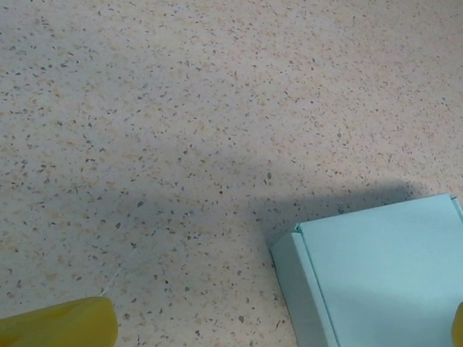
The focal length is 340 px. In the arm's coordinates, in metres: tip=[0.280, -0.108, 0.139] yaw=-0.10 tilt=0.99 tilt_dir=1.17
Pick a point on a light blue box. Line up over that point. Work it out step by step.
Light blue box: pixel (376, 280)
Going straight down, the gripper lands at: (194, 338)
Offset right in the image: about 0.102 m
Offset up in the image: about 0.034 m
Image right, in the arm's axes = (cos(yaw), sin(yaw)) = (cos(-0.10), sin(-0.10)) = (0.995, -0.100)
Image up, in the arm's axes = (-sin(yaw), cos(yaw)) = (0.100, 0.995)
Move = offset right * image right + offset up * image up = 0.102 * (0.995, -0.100) + 0.034 * (0.100, 0.995) = (0.105, 0.024) m
Target = tip + move = (0.280, -0.108) + (0.105, 0.024) = (0.385, -0.084) m
Length of the move = sqrt(0.105^2 + 0.024^2) = 0.108 m
Lined up before moving (within 0.02 m)? 0.108 >= 0.02, so no
